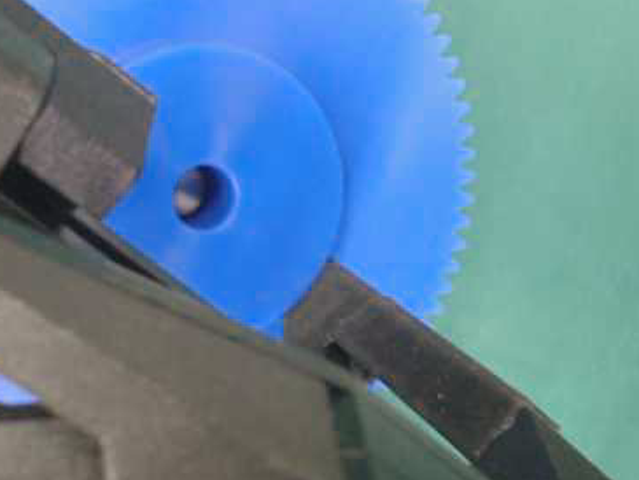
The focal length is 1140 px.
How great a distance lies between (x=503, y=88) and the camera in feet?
0.89

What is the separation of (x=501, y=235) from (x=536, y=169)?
1.8 cm

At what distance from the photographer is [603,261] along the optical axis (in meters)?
0.28

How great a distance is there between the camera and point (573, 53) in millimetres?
274

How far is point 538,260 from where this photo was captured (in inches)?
10.90

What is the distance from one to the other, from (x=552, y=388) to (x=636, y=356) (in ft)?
0.07

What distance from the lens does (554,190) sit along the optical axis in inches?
10.86

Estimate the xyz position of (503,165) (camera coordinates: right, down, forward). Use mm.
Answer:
(43, -17, 273)

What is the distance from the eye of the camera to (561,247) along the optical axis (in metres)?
0.28

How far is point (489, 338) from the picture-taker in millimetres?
276

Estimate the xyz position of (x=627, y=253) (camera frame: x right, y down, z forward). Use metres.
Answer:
(0.074, 0.003, 0.280)

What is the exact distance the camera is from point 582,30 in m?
0.27

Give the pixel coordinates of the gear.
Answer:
(379,69)
